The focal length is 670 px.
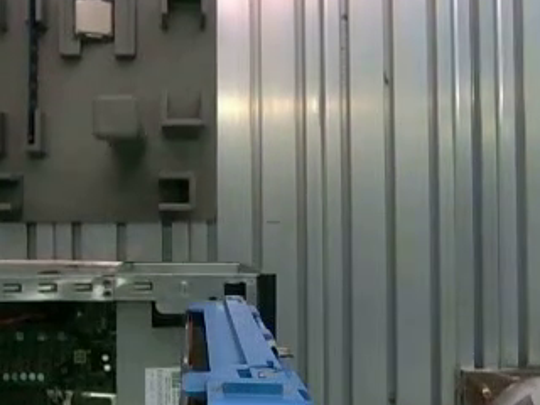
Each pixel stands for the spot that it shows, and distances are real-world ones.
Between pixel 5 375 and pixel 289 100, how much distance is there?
343 mm

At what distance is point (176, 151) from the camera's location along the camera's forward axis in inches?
23.02

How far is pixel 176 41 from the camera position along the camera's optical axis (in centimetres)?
58.8

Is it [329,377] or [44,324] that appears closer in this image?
[44,324]

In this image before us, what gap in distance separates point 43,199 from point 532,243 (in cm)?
43.9

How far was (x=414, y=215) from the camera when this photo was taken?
2.025ft

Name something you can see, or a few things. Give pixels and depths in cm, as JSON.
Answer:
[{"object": "disk", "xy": [237, 385], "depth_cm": 12.9}]

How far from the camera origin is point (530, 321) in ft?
2.059

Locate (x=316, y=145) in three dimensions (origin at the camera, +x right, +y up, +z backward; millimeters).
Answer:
(40, 50, -608)

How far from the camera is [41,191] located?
56.8 centimetres

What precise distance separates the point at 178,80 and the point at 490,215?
0.305m

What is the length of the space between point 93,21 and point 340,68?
222 mm

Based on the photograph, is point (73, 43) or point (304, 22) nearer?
point (73, 43)

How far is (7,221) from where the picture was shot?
568mm

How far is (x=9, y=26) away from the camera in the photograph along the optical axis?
22.36 inches

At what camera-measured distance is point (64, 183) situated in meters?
0.571

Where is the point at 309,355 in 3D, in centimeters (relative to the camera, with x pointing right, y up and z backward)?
(3.4, -13.6, -60.0)
